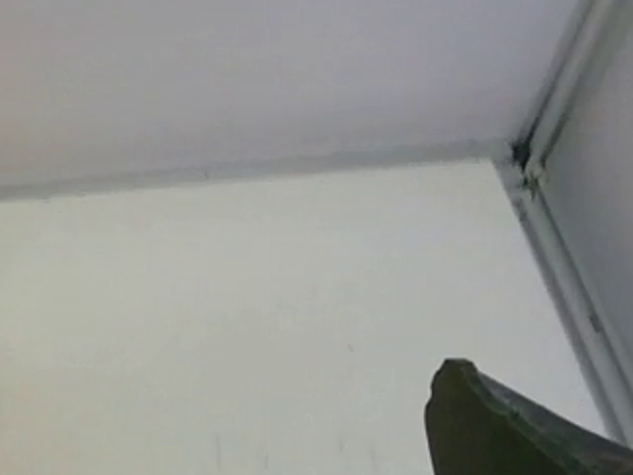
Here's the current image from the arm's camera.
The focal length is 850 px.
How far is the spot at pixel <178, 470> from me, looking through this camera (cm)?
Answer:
59.1cm
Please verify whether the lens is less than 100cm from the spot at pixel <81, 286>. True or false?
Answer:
True
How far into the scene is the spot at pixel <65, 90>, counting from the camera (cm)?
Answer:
66.4cm
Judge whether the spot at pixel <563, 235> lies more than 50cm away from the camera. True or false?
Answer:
True
